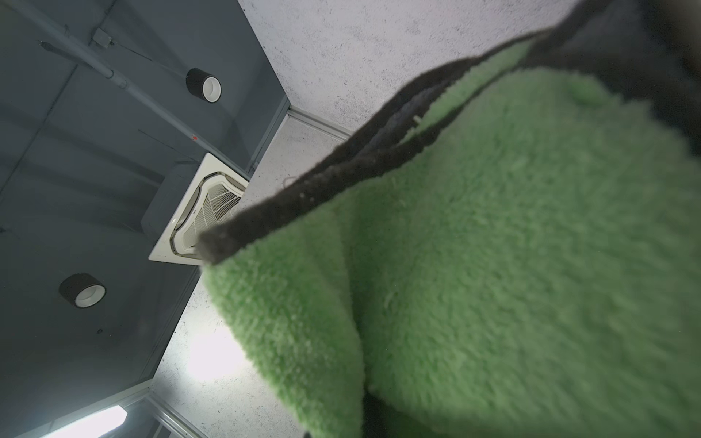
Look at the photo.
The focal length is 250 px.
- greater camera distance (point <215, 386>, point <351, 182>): point <215, 386>
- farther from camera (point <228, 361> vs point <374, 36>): point <228, 361>
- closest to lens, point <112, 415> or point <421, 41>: point <421, 41>
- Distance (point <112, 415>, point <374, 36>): 101.4 centimeters
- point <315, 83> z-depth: 65.8 centimeters
